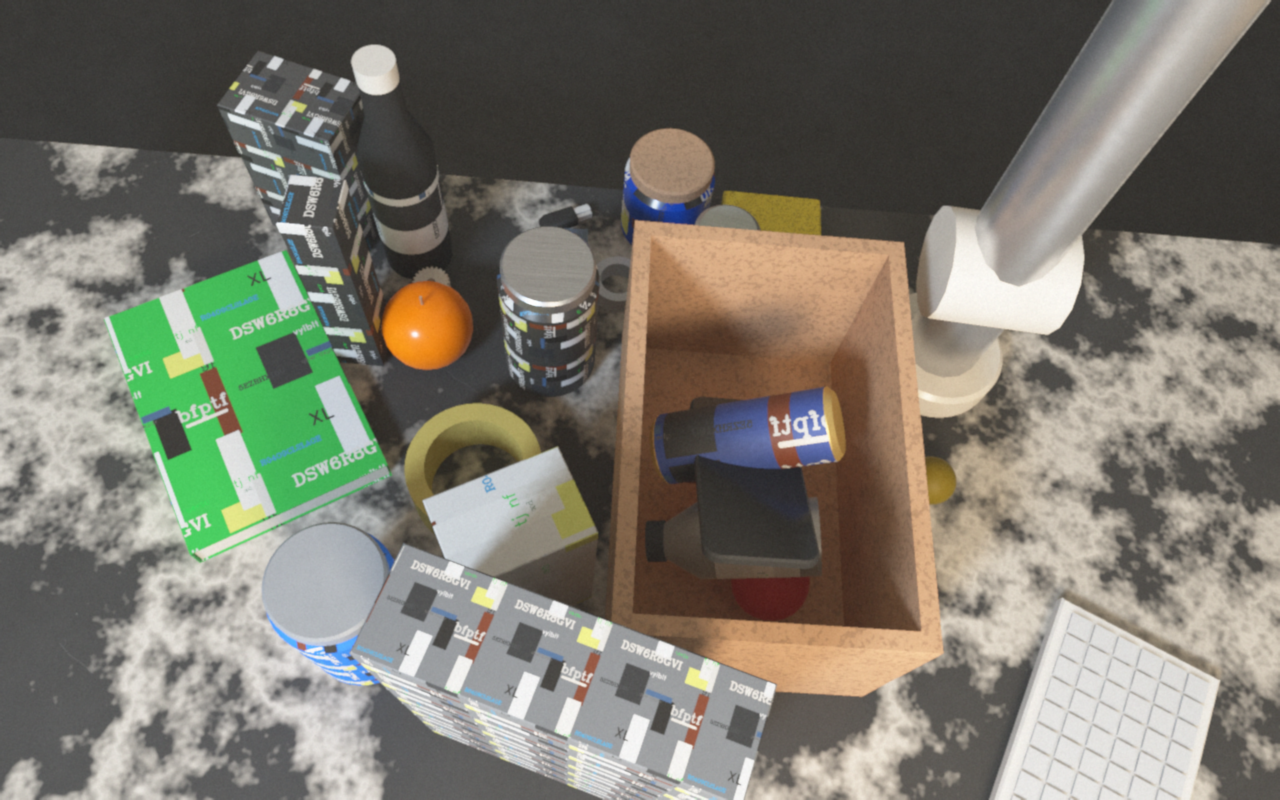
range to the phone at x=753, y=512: 625 millimetres.
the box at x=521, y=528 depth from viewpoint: 578 millimetres.
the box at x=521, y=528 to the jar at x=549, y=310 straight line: 174 millimetres.
